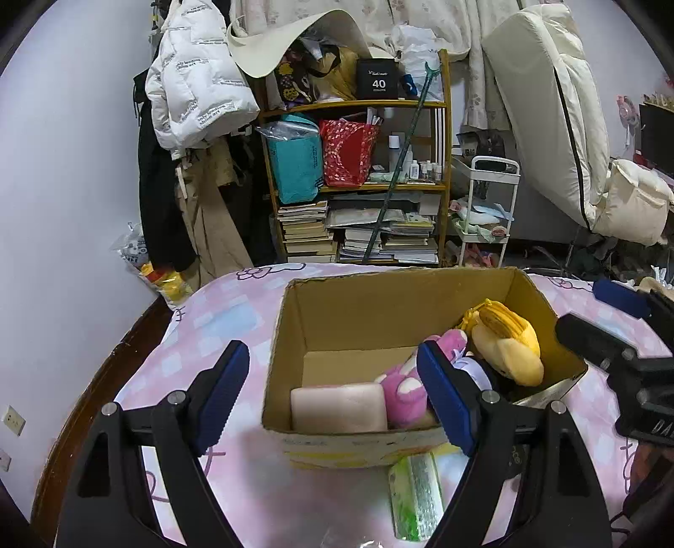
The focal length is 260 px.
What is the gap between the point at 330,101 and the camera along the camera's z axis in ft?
2.646

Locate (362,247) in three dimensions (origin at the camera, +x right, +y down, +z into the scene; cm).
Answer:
(11.6, -11.0, 105.3)

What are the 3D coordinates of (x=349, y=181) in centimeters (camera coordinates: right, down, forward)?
(5.9, -34.4, 92.4)

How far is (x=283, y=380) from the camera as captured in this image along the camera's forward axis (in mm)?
183

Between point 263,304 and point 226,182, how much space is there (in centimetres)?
72.0

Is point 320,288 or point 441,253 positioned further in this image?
point 441,253

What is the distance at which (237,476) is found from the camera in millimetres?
175

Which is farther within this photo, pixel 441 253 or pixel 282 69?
pixel 441 253

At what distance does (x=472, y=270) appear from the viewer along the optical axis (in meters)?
0.233

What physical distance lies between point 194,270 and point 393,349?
91.7 cm

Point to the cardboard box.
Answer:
[287,321]

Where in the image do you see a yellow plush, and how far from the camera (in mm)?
(506, 342), 180 mm

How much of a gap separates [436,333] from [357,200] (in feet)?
2.694

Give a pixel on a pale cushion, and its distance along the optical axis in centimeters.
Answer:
(337, 407), 17.7 centimeters

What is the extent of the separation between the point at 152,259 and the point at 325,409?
0.942 m

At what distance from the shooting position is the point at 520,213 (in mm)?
1111

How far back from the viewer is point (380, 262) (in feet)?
3.562

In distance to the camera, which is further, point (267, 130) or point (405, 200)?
point (405, 200)

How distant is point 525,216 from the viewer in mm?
1111

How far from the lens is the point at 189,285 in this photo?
0.957 m

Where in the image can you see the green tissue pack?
(415, 498)

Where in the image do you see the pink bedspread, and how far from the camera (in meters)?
[202,321], 0.383 meters

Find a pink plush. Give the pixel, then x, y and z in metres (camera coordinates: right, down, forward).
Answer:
(405,388), at (0.057, 0.091, 0.189)
